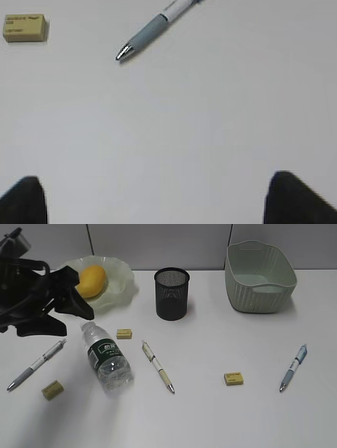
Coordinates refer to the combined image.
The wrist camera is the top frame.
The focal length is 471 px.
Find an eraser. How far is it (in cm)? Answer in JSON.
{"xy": [26, 27], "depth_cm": 38.6}
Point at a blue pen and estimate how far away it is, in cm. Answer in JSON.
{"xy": [177, 5], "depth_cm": 38.9}
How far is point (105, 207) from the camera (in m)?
0.33
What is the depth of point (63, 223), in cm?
32.3
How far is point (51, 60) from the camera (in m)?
0.38
